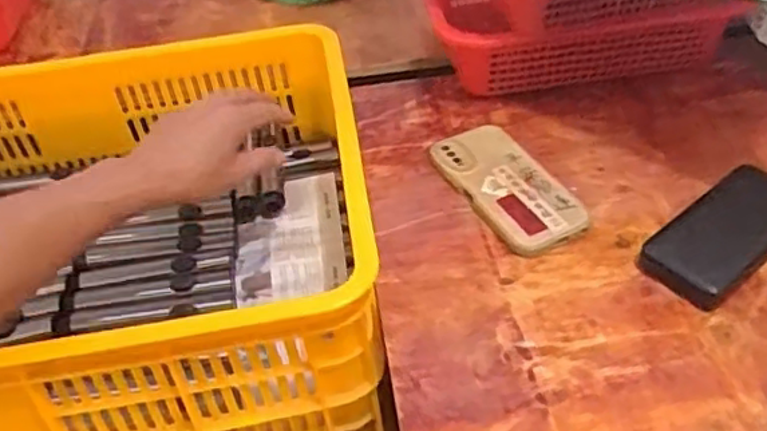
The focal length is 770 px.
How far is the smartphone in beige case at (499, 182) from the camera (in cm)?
71.1
